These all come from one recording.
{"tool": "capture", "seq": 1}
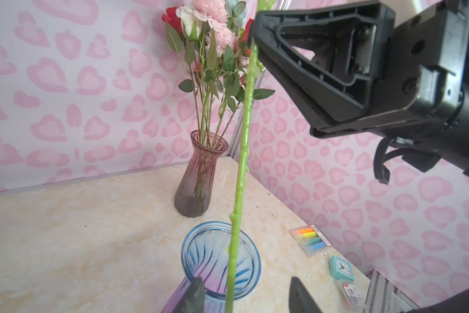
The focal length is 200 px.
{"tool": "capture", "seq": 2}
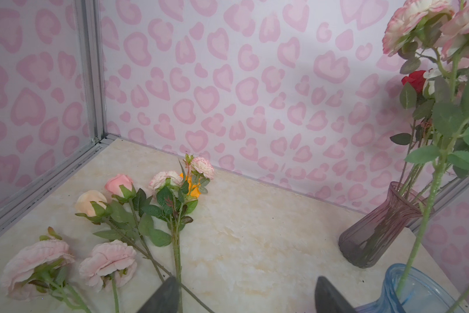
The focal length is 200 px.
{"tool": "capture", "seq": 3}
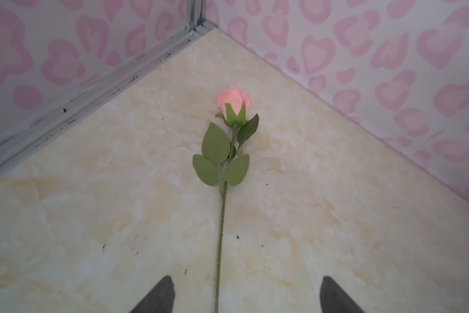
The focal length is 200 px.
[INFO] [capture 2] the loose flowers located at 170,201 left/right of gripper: Left
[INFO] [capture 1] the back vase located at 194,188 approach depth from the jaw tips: 15 in
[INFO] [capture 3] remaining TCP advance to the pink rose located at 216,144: 9 in
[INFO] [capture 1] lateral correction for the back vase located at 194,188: Left
